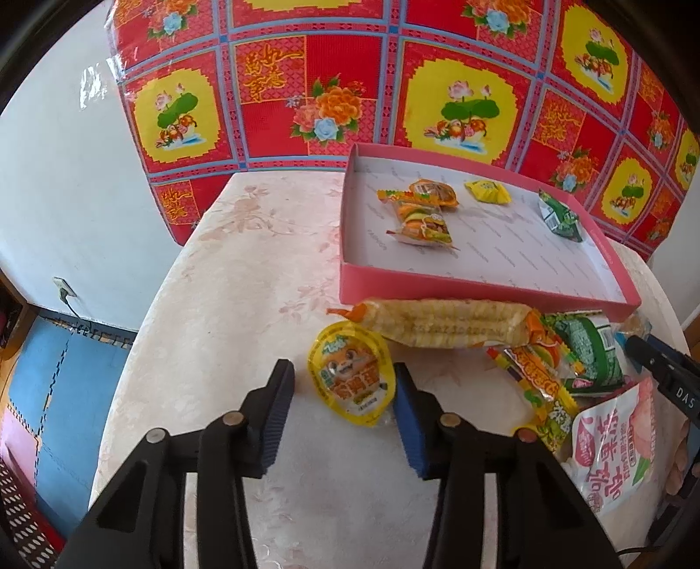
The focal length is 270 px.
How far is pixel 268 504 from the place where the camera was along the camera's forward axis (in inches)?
3.46

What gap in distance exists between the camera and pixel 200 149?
9.13 inches

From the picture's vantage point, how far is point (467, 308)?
106mm

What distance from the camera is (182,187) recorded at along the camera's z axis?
0.882ft

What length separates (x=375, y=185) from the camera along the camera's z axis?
23.2 cm

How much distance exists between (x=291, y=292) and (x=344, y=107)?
18.0cm

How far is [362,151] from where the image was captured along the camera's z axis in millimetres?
232

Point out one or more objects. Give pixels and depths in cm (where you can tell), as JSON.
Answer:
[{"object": "pink tray", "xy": [438, 293]}, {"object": "green packet", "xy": [591, 350]}, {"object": "yellow cartoon snack packet", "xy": [350, 377], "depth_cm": 10.8}, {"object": "pink-white pouch", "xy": [613, 442]}, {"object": "long corn snack pack", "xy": [442, 322], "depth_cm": 10.7}]

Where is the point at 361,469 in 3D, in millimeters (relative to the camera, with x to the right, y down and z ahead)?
(10, 75, 100)

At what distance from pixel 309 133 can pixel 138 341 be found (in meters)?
0.23

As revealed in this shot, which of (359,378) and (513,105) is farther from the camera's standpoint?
(513,105)

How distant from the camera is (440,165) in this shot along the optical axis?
236 mm

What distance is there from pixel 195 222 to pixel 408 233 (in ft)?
0.93

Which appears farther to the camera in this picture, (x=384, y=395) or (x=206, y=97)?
(x=206, y=97)

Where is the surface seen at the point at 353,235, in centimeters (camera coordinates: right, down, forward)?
(1.0, -4.4, 18.4)

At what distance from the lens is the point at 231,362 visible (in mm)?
127

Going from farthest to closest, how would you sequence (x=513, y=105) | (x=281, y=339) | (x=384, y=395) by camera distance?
1. (x=513, y=105)
2. (x=281, y=339)
3. (x=384, y=395)

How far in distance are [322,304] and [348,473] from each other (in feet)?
0.30
